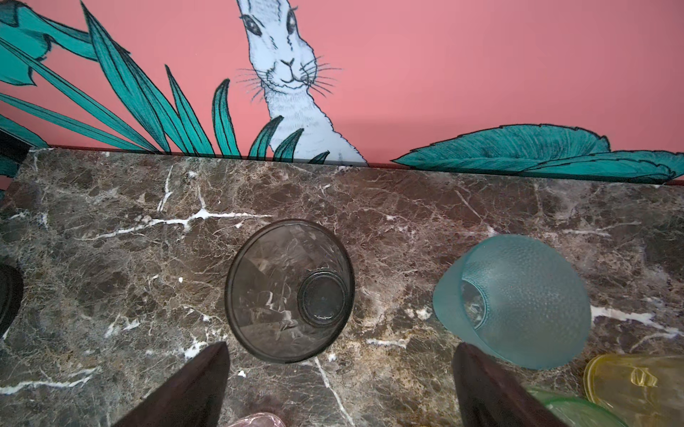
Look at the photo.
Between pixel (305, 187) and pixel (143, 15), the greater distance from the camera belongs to pixel (305, 187).
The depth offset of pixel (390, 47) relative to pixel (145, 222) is -0.135 m.
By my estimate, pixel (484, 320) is 0.255 m from the camera.
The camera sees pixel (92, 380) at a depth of 0.279 m.
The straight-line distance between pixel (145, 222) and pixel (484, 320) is 0.448 m.
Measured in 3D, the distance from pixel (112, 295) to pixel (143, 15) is 0.304 m.
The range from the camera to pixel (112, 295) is 0.311 m.
